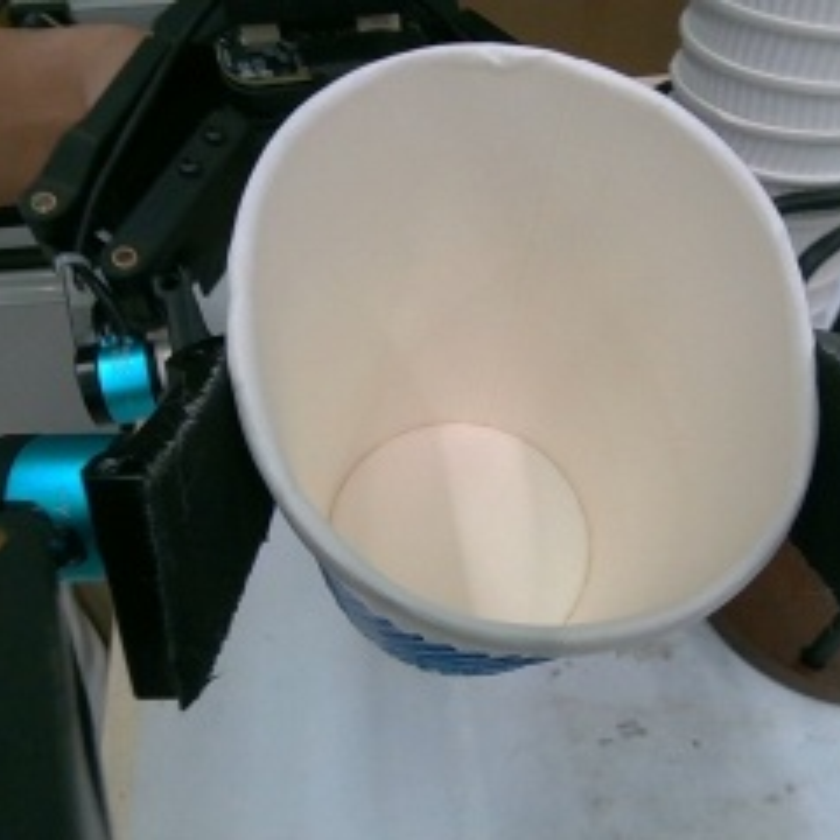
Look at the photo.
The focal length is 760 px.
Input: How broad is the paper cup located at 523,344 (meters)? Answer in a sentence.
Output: Edge to edge, the paper cup located at 523,344 spans 0.07 m.
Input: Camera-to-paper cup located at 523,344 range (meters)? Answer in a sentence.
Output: The scene depth at the paper cup located at 523,344 is 0.15 m.
